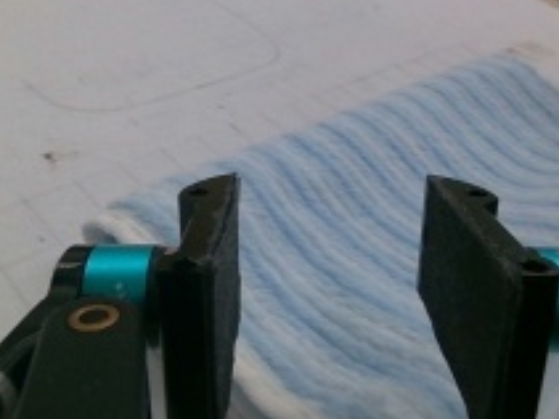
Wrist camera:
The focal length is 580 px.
Of the two, the point at [226, 192] and the towel at [512, 131], the farther is the towel at [512, 131].
Between the point at [282, 271] and the point at [131, 96], the one closer to the camera is the point at [282, 271].
Comparing how far the point at [308, 64] and the point at [33, 287] are from the camera, the nearer is the point at [33, 287].
